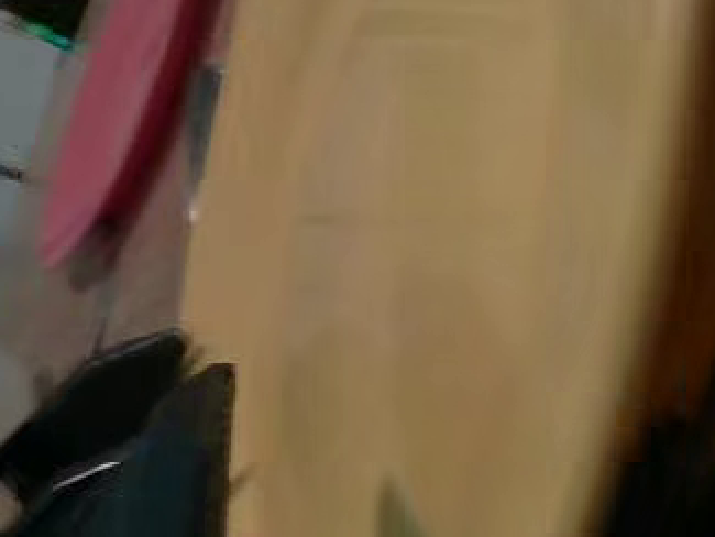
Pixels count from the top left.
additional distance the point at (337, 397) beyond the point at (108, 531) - 9 cm
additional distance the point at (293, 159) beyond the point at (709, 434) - 10 cm
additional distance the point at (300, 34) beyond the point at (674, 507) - 14 cm
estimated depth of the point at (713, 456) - 11 cm
